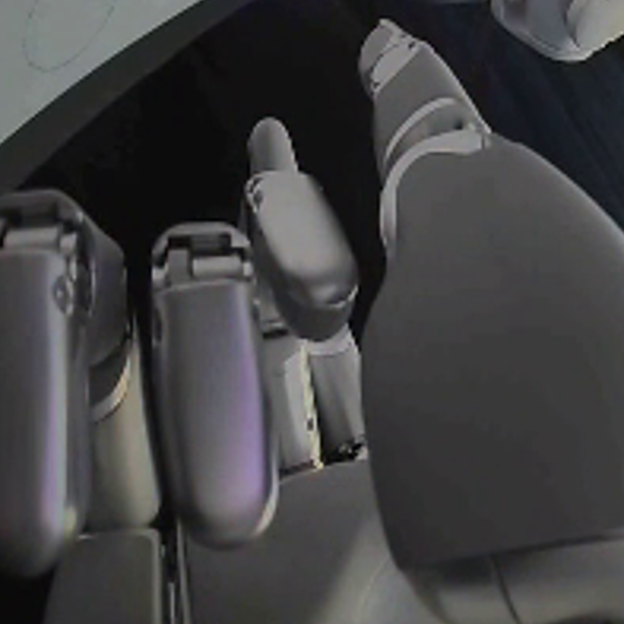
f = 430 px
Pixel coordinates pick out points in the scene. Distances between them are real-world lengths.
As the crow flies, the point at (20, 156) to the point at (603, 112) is 215.2cm.
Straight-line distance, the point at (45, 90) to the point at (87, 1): 5.0cm.
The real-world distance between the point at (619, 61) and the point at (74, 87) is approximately 292.9cm.
